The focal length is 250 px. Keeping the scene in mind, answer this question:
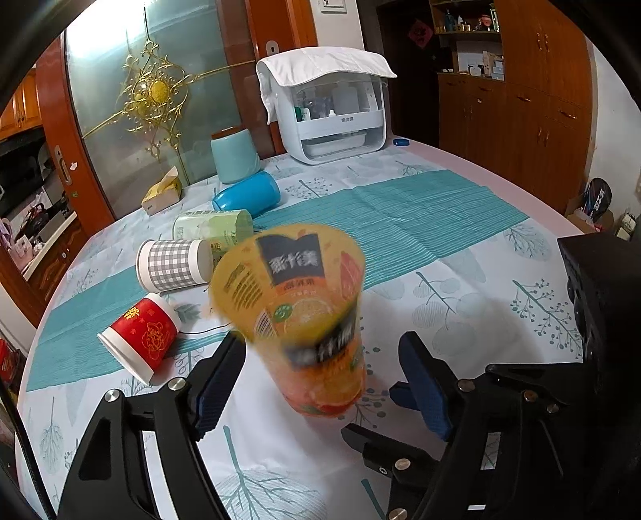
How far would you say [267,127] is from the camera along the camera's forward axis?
26.68 inches

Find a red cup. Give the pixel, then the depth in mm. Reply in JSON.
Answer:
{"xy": [140, 336], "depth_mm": 176}

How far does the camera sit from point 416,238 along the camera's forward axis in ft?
0.984

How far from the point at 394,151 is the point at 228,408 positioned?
2.190 ft

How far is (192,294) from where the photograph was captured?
0.280m

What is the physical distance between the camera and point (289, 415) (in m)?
0.164

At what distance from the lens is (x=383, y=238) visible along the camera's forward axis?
0.309 meters

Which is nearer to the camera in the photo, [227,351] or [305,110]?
[227,351]

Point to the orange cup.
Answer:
[305,320]

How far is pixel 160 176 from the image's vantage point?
2.054 ft

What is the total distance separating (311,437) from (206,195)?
569 millimetres

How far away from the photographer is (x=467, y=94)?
1.300 metres

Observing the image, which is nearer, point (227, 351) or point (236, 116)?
point (227, 351)

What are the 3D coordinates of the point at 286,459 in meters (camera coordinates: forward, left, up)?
(0.138, 0.023, -0.134)

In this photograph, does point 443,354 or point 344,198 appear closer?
point 443,354

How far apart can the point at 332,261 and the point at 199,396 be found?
8.0cm

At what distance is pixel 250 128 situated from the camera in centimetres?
66.1

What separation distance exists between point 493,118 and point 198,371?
6.901 ft

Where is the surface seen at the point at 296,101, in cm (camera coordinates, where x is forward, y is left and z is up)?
(44.7, 4.9, 37.5)
